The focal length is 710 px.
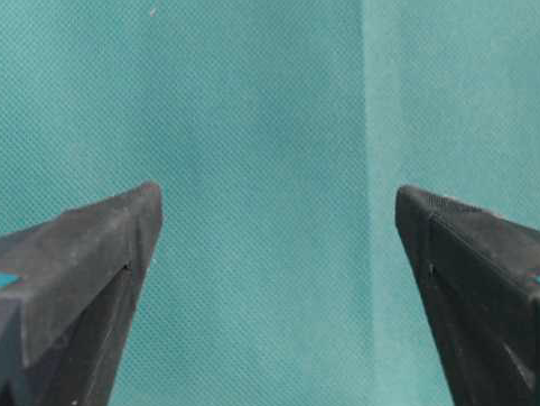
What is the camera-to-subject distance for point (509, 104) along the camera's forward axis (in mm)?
231

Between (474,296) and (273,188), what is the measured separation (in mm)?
109

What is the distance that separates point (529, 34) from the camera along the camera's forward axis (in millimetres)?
230

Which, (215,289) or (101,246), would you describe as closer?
(101,246)

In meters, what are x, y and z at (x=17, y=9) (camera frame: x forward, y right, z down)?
(0.219, -0.079, -0.060)

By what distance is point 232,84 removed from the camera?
0.736ft

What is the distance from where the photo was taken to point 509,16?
23.0 centimetres

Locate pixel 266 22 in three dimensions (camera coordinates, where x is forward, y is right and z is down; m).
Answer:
(0.225, -0.001, -0.057)

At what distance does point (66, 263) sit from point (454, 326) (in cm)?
7.3

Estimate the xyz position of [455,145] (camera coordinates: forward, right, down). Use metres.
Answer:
(0.230, 0.060, -0.019)

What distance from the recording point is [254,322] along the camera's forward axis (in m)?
0.227

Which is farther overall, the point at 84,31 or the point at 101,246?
the point at 84,31

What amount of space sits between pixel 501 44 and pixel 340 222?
0.078 meters

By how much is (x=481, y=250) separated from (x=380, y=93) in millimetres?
118

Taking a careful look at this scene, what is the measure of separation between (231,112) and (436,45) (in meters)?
0.070

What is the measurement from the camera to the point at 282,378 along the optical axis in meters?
0.228

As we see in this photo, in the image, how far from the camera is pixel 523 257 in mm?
111

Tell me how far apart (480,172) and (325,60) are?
6.2 cm

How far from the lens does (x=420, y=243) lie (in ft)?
0.493

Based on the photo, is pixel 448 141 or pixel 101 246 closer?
pixel 101 246

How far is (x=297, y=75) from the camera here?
0.741ft
